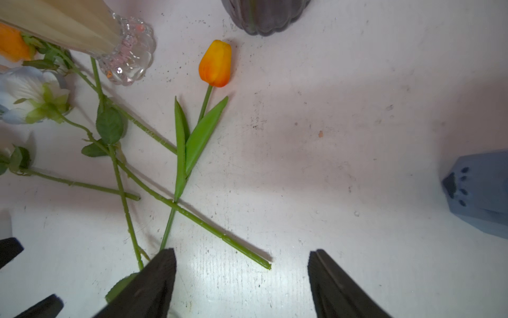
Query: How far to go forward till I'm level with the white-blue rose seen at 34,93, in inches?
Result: 7.7 inches
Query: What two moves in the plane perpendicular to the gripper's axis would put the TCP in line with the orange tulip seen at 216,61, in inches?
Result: left by 1.3 inches / up by 3.5 inches
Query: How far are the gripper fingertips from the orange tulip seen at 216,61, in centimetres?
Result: 17.9 centimetres
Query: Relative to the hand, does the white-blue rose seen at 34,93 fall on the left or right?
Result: left
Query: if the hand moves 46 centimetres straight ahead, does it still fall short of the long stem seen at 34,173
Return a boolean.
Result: false
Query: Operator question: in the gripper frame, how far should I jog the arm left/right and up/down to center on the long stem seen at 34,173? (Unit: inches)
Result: left by 13.9 inches / down by 2.5 inches
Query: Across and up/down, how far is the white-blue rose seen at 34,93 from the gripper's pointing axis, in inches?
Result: left by 11.7 inches / up by 2.1 inches
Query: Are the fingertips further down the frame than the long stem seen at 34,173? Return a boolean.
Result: true
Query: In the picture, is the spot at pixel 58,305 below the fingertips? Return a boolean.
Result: true
